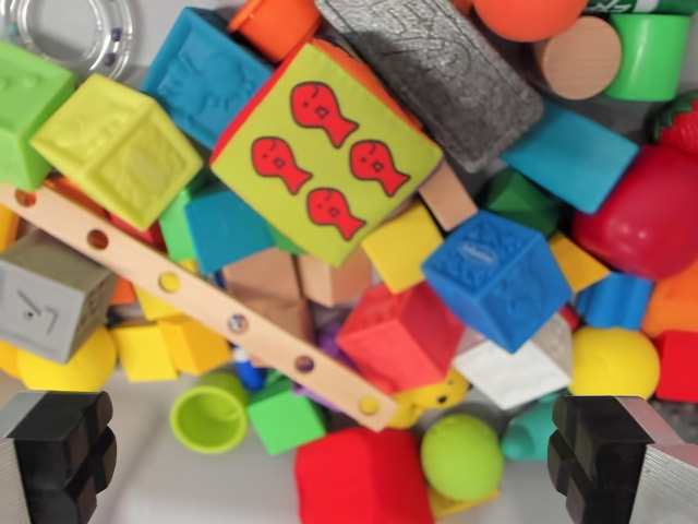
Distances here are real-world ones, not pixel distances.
* **the point at x=443, y=189 / the point at x=227, y=423 distance:** 252 mm
* **the point at x=528, y=301 / the point at x=206, y=463 distance:** 269 mm
* **the point at x=477, y=379 / the point at x=107, y=229 distance:** 255 mm
* **lens-to-point at x=477, y=379 distance:** 368 mm
* **closer: the point at x=206, y=463 or the point at x=443, y=189:** the point at x=443, y=189
* **the point at x=227, y=423 range from camera:** 435 mm
* **camera depth of the point at x=107, y=229:** 345 mm
* **measured depth of the point at x=528, y=301:** 313 mm
